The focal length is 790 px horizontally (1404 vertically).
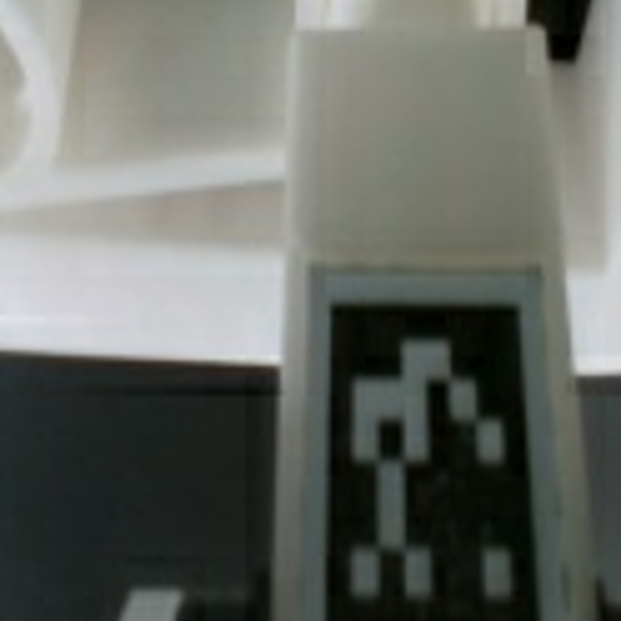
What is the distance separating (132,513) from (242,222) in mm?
122

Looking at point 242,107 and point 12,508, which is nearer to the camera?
point 242,107

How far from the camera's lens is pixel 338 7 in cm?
10.8

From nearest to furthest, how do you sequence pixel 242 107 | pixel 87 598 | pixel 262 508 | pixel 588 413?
pixel 242 107
pixel 588 413
pixel 262 508
pixel 87 598

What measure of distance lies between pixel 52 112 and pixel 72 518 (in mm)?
136

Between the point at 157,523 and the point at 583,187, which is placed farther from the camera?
the point at 157,523

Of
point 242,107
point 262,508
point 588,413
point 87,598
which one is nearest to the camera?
point 242,107

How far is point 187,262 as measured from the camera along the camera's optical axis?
138 millimetres

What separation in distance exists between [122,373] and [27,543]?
0.067 m

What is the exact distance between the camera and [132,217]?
0.136m

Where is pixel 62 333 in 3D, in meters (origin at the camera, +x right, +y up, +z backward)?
(-0.044, -0.002, -0.147)

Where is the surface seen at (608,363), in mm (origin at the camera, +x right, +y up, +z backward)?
(58, -6, -150)

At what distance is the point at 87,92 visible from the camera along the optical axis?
137 millimetres

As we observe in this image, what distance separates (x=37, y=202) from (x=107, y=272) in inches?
0.50

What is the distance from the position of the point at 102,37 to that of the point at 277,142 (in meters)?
0.034

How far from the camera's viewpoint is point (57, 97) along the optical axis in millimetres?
122

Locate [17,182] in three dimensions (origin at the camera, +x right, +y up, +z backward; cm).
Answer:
(-4.7, 1.2, -13.2)

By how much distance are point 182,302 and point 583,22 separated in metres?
0.081

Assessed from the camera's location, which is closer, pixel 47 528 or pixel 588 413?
pixel 588 413

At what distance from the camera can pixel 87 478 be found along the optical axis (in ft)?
0.763

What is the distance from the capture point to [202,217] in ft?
0.448

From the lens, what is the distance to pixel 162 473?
0.231 metres

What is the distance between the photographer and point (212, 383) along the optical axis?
0.209 m
